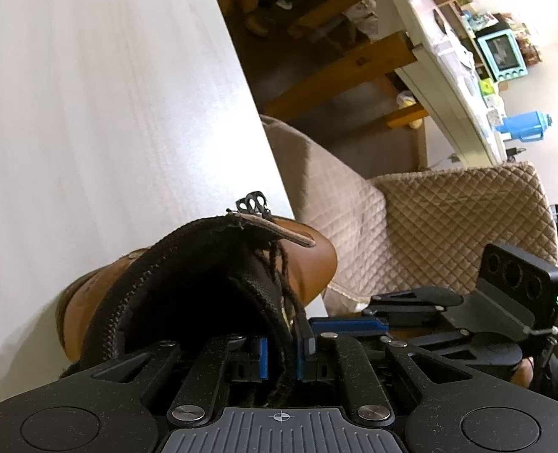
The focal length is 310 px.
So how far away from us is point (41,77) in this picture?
8 in
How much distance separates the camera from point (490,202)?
30 in
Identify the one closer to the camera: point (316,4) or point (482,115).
point (482,115)
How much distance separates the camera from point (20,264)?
7 in
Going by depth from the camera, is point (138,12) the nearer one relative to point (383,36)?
yes
